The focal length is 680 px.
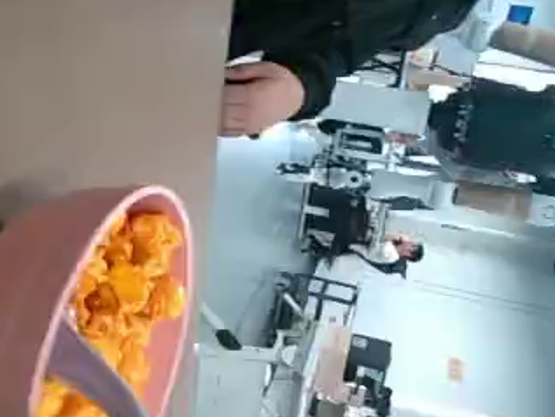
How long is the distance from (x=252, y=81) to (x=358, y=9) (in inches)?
7.05

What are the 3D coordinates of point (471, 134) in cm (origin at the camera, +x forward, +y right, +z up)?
(196.2, 52.6, 20.0)

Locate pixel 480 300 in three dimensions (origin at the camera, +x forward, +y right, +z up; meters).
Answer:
(7.955, 2.278, -1.062)

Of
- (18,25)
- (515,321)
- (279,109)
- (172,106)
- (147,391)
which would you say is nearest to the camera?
(18,25)

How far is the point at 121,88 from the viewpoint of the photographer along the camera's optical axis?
1.090ft

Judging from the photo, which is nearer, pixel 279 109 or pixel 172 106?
pixel 172 106

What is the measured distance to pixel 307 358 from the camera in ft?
7.61

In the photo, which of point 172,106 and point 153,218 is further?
point 172,106

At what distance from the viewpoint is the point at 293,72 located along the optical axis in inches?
38.59

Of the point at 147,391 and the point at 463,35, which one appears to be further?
the point at 463,35

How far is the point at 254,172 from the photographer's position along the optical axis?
14.850 ft

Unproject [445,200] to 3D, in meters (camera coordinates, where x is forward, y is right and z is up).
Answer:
(2.114, 0.495, 0.019)

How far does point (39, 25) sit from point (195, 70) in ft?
0.64

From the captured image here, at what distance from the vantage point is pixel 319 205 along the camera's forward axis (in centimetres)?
705.6

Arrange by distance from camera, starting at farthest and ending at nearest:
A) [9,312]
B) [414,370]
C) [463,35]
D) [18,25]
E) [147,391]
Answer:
[414,370] > [463,35] > [147,391] > [18,25] > [9,312]

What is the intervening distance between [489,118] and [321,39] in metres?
1.09

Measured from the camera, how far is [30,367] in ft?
0.58

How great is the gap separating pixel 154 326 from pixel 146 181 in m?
0.11

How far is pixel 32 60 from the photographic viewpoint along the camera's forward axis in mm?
248

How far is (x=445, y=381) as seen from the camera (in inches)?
267.16

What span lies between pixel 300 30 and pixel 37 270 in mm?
817

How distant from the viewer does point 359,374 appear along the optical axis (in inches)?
98.19

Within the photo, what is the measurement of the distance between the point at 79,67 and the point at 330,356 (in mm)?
2281
